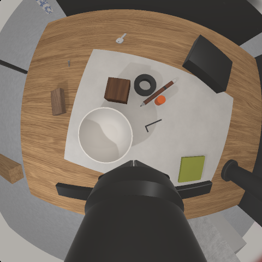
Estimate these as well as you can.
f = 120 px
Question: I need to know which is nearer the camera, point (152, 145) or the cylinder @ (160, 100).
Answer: The cylinder @ (160, 100)

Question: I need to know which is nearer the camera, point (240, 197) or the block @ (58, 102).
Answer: The block @ (58, 102)

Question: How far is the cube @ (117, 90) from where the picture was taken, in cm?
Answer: About 25.5 cm

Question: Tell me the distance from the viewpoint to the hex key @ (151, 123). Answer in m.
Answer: About 0.311 m

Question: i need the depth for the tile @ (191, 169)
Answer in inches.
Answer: About 12.5 in

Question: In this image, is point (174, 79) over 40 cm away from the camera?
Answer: No

